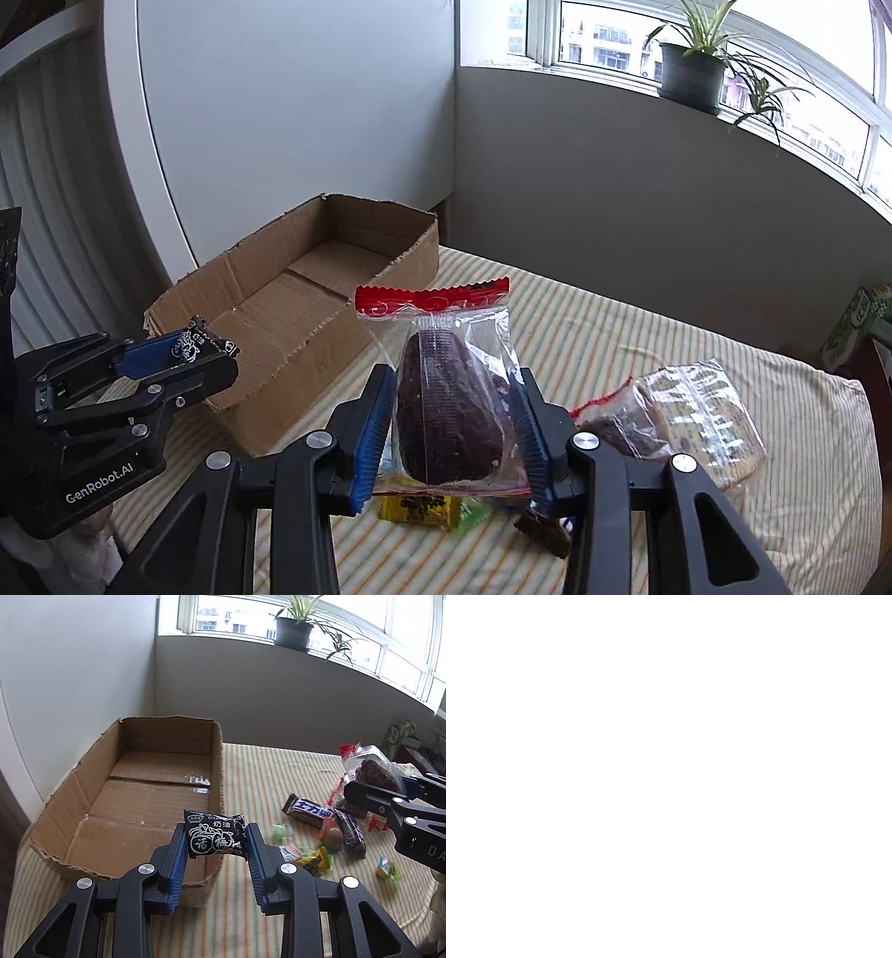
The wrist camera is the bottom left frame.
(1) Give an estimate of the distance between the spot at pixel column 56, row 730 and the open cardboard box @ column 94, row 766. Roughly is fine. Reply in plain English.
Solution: The 3D distance between the spot at pixel column 56, row 730 and the open cardboard box @ column 94, row 766 comes to 89 millimetres.
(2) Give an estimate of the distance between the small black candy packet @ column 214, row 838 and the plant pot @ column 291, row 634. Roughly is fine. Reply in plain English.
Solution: The 3D distance between the small black candy packet @ column 214, row 838 and the plant pot @ column 291, row 634 comes to 771 millimetres.
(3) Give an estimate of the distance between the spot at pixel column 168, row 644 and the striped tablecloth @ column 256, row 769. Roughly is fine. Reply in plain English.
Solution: The 3D distance between the spot at pixel column 168, row 644 and the striped tablecloth @ column 256, row 769 comes to 570 millimetres.
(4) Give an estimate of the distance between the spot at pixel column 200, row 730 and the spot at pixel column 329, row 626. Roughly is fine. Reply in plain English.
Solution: The 3D distance between the spot at pixel column 200, row 730 and the spot at pixel column 329, row 626 comes to 620 millimetres.
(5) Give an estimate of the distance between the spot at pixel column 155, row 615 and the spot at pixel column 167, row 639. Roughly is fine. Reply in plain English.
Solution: The 3D distance between the spot at pixel column 155, row 615 and the spot at pixel column 167, row 639 comes to 103 millimetres.
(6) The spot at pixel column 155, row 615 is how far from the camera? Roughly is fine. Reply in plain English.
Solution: The z-distance from the camera to the spot at pixel column 155, row 615 is 526 millimetres.
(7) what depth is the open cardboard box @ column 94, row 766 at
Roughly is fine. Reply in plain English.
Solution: The distance from the camera to the open cardboard box @ column 94, row 766 is 241 millimetres.
